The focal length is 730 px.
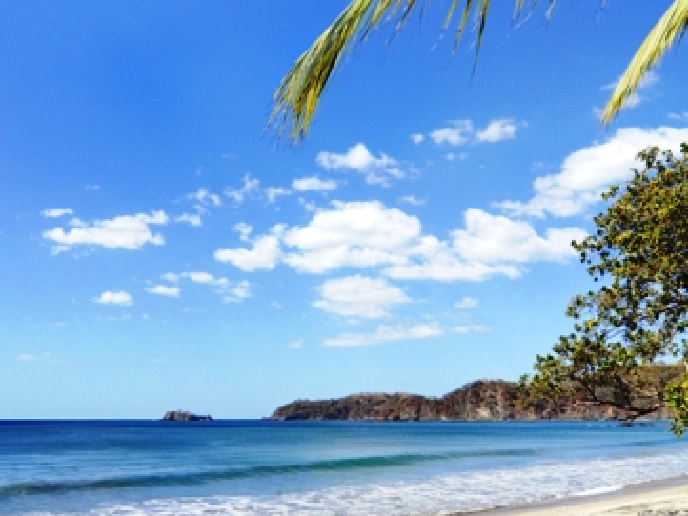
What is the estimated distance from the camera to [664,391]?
819 centimetres

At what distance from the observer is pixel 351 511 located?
18.3 m

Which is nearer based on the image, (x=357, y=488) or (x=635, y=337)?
(x=635, y=337)

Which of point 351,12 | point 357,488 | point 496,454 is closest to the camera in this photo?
point 351,12

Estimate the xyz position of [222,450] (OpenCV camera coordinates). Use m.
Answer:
(-8.79, 13.71, 52.07)

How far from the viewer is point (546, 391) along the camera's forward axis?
9434 mm

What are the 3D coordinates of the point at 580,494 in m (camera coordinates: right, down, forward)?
(6.50, 6.54, 21.01)

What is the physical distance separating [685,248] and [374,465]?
93.2 feet

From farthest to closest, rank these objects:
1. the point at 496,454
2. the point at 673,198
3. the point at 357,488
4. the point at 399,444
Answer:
the point at 399,444 > the point at 496,454 > the point at 357,488 > the point at 673,198

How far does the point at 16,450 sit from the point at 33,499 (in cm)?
3285

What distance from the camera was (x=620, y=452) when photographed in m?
42.0

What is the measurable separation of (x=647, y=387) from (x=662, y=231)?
220 centimetres

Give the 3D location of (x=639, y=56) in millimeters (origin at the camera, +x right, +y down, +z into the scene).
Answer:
(1089, -752, 2778)

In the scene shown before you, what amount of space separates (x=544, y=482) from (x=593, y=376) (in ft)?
55.5

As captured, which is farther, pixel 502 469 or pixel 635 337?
pixel 502 469

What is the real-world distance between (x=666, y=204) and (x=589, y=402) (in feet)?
8.52

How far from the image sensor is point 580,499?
63.5 ft

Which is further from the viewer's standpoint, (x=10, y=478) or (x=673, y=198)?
(x=10, y=478)

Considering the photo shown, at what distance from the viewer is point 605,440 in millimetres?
62156

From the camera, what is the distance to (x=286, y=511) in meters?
18.6

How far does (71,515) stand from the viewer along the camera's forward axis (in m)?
18.1

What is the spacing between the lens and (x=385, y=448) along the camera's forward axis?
51.6m

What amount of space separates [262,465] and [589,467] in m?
14.8
